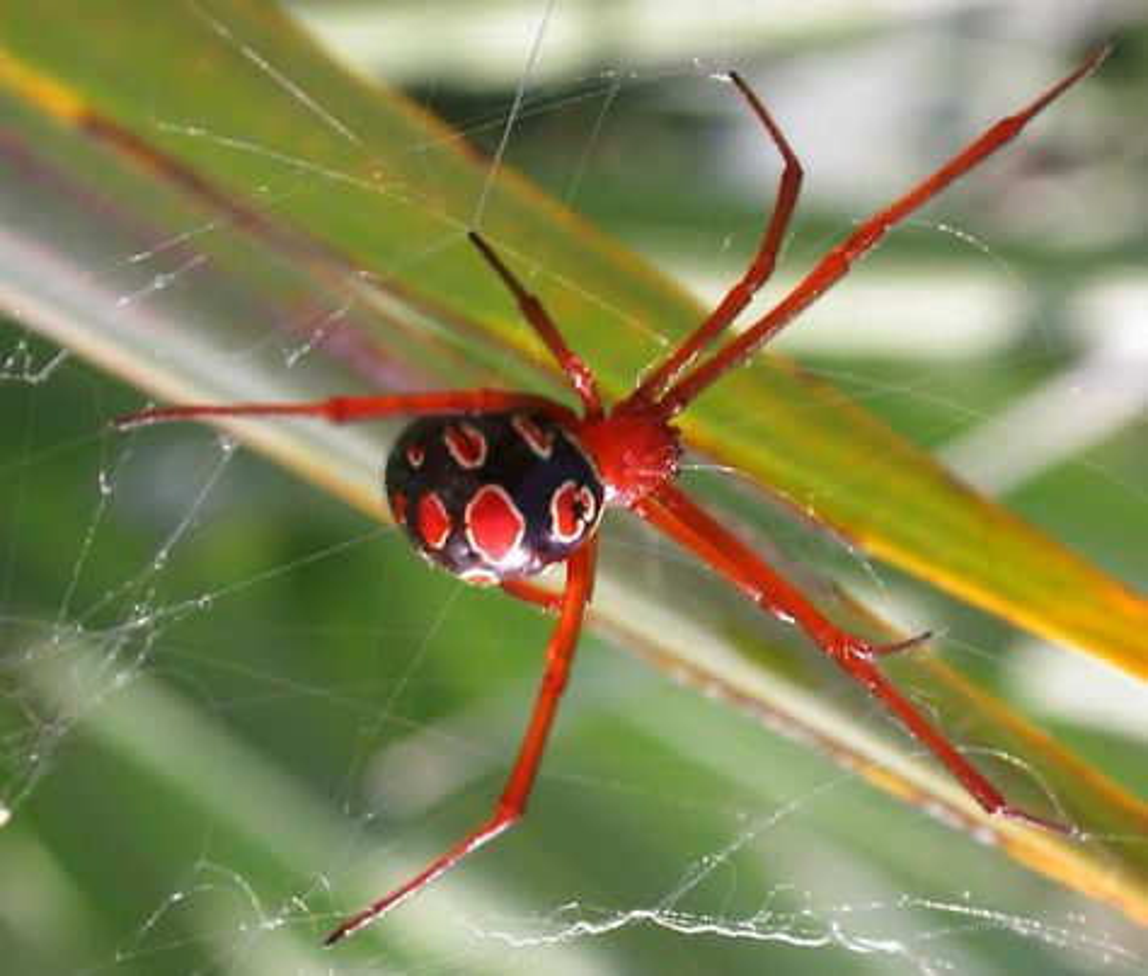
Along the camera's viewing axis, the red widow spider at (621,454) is 9.9 cm out.
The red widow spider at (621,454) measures 3.0 cm across.
